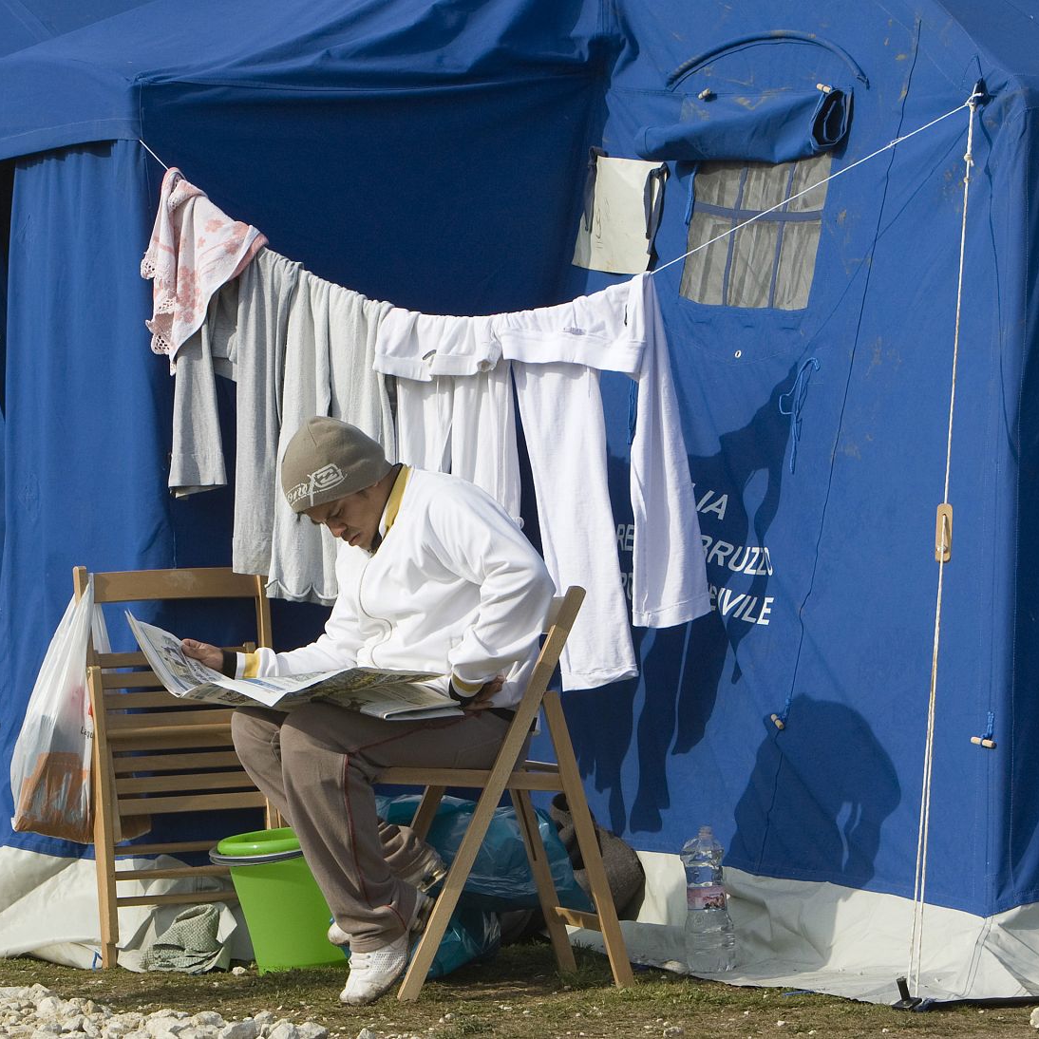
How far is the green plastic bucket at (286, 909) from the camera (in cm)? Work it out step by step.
Edges: (247, 832), (306, 967)
True span ≈ 31.8 cm
Span in the image = √((306 - 247)² + (967 - 832)²) = 147 px
Focal length ≈ 3820 px
Distance from the camera = focal length × true span / span in the image = 3820 × 31.8 / 147 = 826.4 cm
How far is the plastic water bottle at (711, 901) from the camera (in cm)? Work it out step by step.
Edges: (705, 826), (711, 976)
True span ≈ 32.5 cm
Span in the image = √((711 - 705)² + (976 - 826)²) = 150 px
Distance from the camera = focal length × true span / span in the image = 3820 × 32.5 / 150 = 827.7 cm
